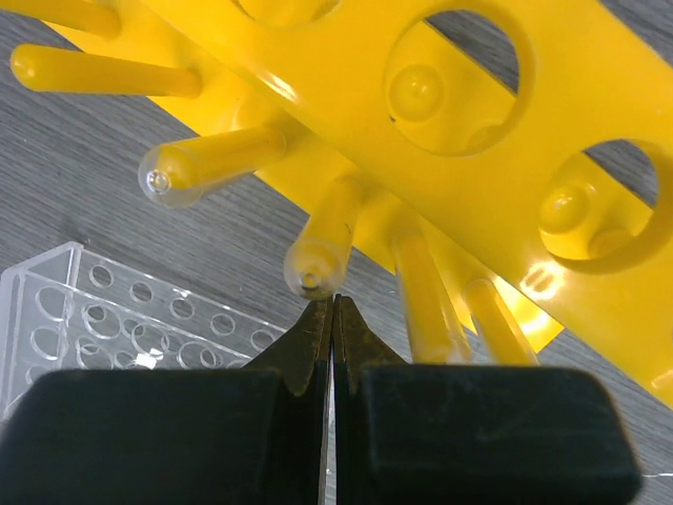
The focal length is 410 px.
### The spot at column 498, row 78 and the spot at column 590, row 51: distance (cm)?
8.6 cm.

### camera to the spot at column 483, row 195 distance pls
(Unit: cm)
7.0 cm.

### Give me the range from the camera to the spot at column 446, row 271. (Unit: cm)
15.1 cm.

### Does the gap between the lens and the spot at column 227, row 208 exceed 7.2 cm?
Yep.

